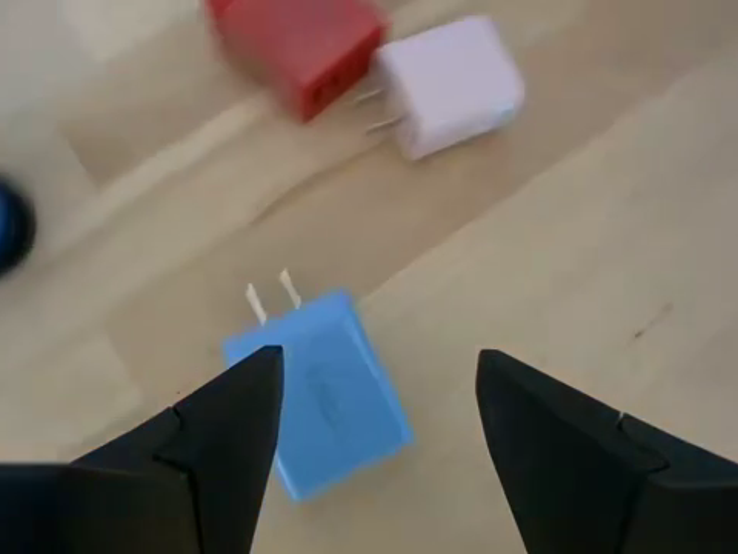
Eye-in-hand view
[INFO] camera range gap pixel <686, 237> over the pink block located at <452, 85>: 1.2 inches.
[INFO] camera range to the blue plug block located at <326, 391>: 6.2 inches.
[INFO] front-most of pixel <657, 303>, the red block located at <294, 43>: The red block located at <294, 43>.
